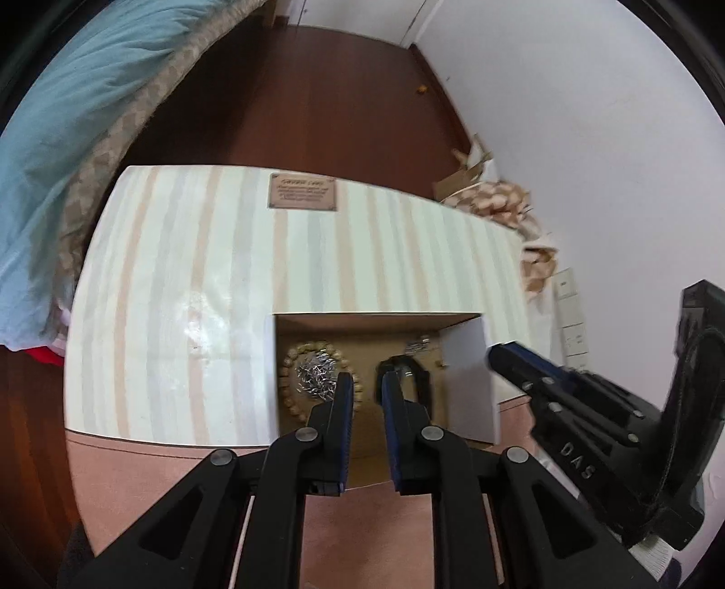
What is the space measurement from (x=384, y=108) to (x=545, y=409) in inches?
53.90

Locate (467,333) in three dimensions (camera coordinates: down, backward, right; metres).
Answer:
(0.024, -0.243, 0.094)

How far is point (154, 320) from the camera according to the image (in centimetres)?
19.8

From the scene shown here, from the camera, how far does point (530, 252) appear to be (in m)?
0.685

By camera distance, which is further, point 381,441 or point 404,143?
point 404,143

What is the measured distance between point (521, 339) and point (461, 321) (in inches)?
6.18

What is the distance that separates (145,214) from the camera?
0.213m

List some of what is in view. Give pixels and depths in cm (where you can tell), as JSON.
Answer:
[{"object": "open cardboard box", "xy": [467, 363], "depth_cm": 24.3}, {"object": "bead bracelet", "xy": [290, 394]}, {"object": "pink mat", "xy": [150, 462], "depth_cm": 16.2}, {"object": "black band", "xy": [406, 361]}, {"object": "striped cloth", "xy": [181, 272], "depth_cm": 21.7}]

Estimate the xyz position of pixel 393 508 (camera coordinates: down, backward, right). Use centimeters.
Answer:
(20.0, -22.3, 2.8)

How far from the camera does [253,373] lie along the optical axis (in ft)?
0.721

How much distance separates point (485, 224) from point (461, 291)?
0.131 meters

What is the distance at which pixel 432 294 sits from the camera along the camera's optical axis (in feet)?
0.986

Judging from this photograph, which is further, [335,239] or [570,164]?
[570,164]

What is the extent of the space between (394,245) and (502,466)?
0.866ft

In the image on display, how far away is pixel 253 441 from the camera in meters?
0.203

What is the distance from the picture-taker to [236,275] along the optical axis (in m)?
0.235

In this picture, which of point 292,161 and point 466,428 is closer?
point 466,428

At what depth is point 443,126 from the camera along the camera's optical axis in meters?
1.172
